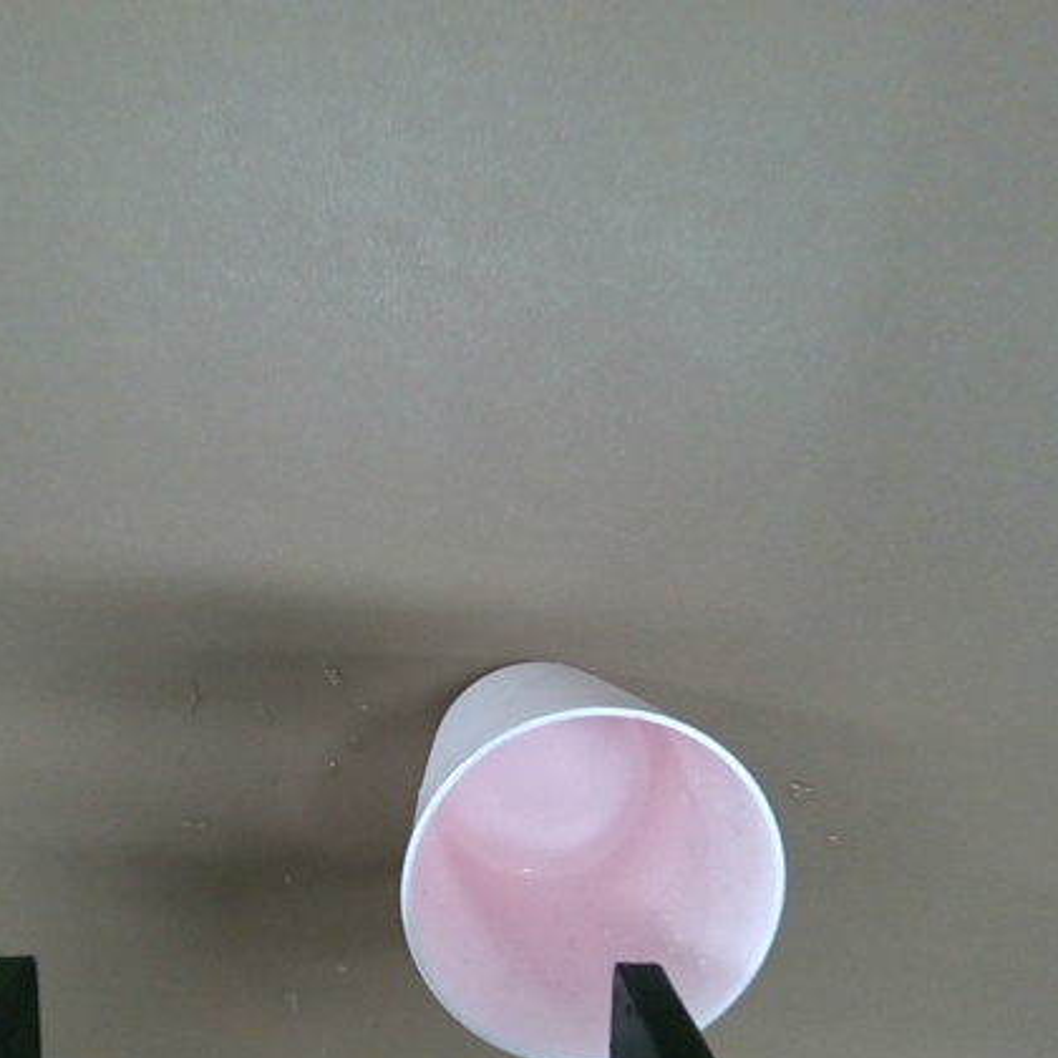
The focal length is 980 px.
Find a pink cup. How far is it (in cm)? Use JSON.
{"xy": [588, 837], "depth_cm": 27.3}
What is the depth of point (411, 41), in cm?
23.6
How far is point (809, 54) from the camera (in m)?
0.239
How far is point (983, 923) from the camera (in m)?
0.284
